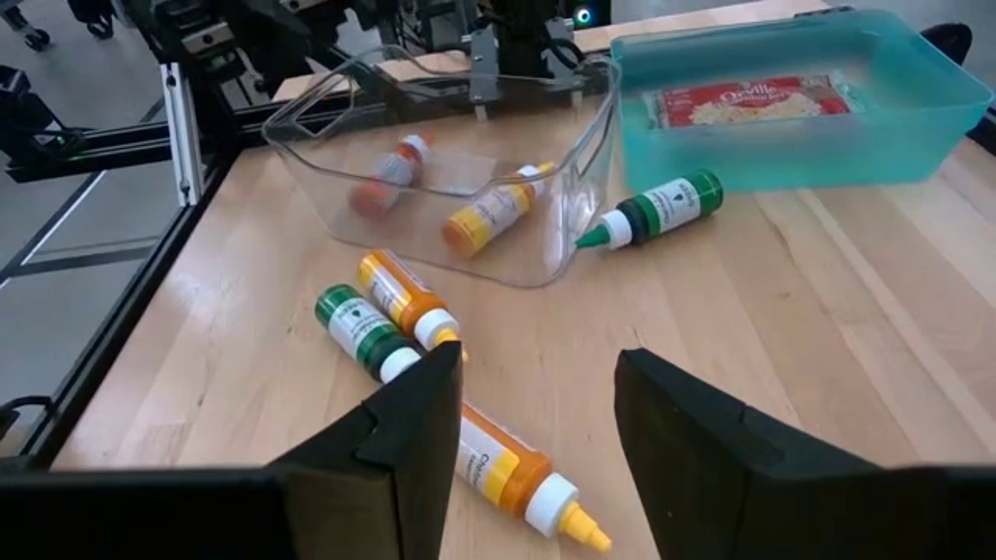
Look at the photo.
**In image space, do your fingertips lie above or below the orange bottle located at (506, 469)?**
The fingertips appear above the orange bottle located at (506, 469) in the photo.

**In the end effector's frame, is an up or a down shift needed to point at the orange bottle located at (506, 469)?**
In the gripper's own frame, the vertical direction toward the orange bottle located at (506, 469) is down.

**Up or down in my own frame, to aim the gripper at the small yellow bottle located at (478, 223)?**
In the gripper frame, pointing straight at the small yellow bottle located at (478, 223) requires the gripper to move down.

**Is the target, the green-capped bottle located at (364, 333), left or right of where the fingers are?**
left

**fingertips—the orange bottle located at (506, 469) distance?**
Something like 162 millimeters.

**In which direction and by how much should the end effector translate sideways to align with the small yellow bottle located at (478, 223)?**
23 millimeters left to line up with the small yellow bottle located at (478, 223).

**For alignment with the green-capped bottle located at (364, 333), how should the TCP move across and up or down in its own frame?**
The in-plane displacement from the gripper axis to the green-capped bottle located at (364, 333) amounts to 97 millimeters left and 95 millimeters down.

